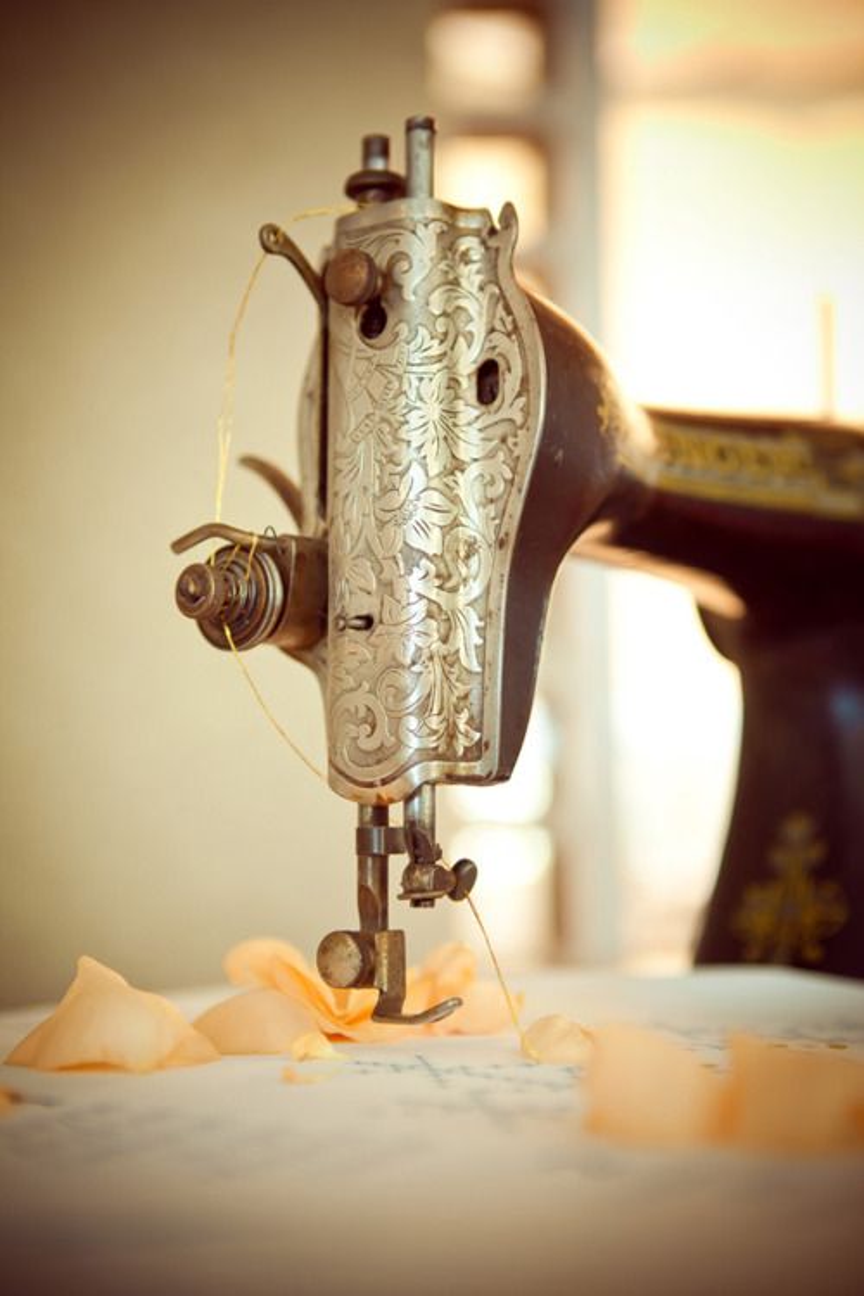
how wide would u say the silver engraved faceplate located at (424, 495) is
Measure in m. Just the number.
0.035
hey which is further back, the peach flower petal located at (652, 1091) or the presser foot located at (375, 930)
presser foot
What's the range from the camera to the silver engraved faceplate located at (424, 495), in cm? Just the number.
41.4
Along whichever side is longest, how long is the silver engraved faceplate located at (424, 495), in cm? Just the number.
11.1
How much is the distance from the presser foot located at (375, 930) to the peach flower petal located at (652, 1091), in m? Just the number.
0.079
